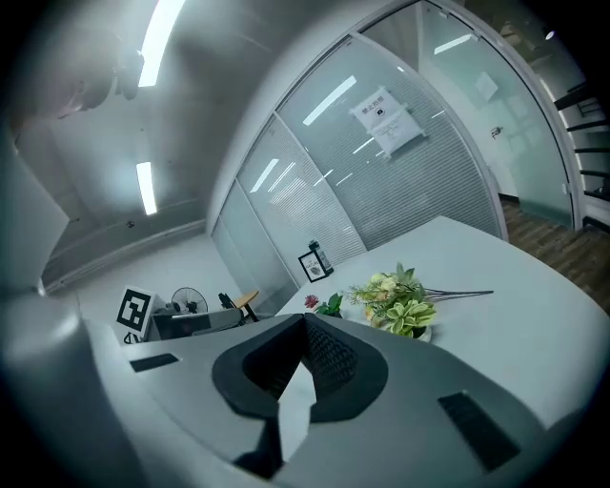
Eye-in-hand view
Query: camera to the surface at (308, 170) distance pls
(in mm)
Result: About 1264 millimetres
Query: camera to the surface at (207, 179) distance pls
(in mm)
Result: About 2502 millimetres
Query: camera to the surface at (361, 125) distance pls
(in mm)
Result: About 872 millimetres
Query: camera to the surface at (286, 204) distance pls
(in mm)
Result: About 1555 millimetres
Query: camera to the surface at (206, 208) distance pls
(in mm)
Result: About 2927 millimetres
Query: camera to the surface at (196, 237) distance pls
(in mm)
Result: About 3246 millimetres
